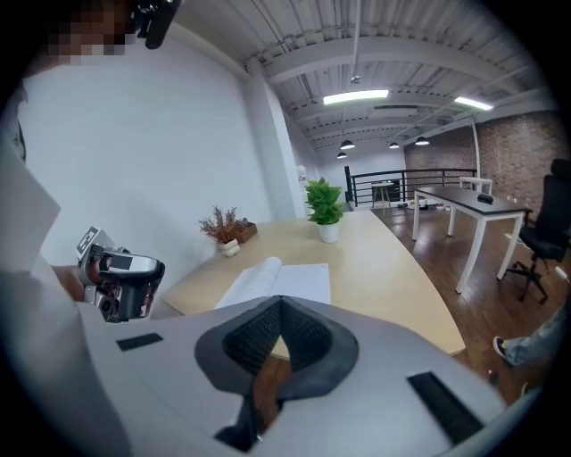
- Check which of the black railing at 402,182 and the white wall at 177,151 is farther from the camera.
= black railing
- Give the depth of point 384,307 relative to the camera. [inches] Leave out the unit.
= 10
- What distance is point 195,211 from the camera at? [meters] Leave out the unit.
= 0.73
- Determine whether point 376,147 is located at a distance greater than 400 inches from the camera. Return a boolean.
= False
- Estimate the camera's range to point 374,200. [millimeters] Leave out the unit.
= 2961
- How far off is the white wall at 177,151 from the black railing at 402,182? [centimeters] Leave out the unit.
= 432
